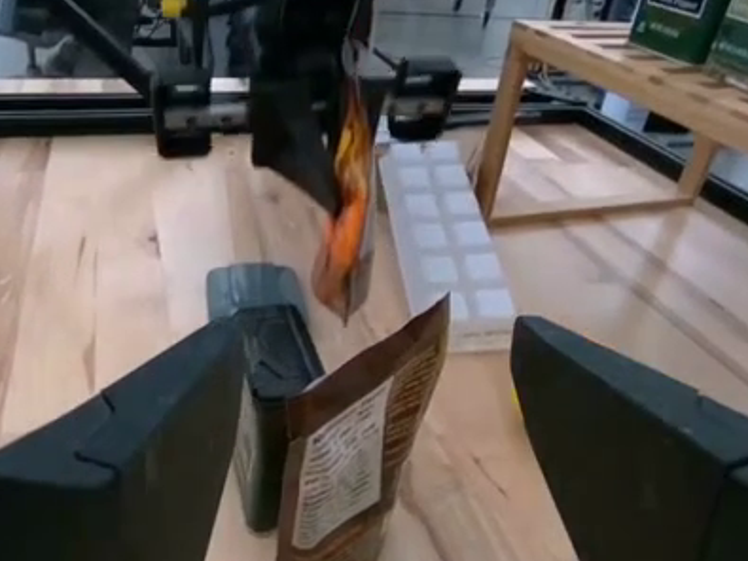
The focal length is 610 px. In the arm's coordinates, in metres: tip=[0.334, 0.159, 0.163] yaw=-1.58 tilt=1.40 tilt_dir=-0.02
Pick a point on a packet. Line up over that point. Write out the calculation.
Packet: at (356, 414)
Spot straight below the gripper: below the image
Gap right in the image ≈ 0.002 m
Gap up in the image ≈ 0.058 m
Image right, in the arm's axes = (cos(yaw), sin(yaw)) = (cos(-1.58), sin(-1.58)) = (-0.009, -1.000)
Image up, in the arm's axes = (-sin(yaw), cos(yaw)) = (1.000, -0.009)
Move = gap right * image right + gap up * image up = 0.002 * (-0.009, -1.000) + 0.058 * (1.000, -0.009) = (0.058, -0.003) m
Target = tip + move = (0.334, 0.159) + (0.058, -0.003) = (0.392, 0.156) m
Length of the move = sqrt(0.058^2 + (-0.003)^2) = 0.058 m
Already lined up (within 0.02 m)? 0.058 >= 0.02, so no
